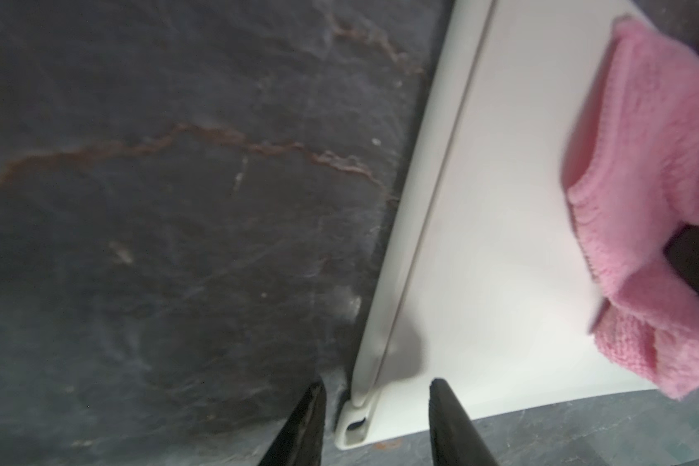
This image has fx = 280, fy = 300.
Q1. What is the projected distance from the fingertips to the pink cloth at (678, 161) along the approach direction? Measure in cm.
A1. 4.0

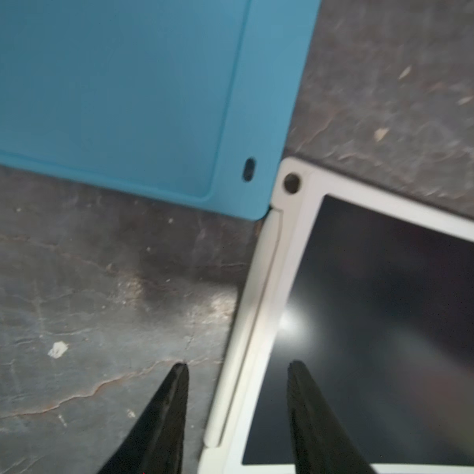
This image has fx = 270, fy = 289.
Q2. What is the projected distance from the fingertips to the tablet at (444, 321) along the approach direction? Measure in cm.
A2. 4.8

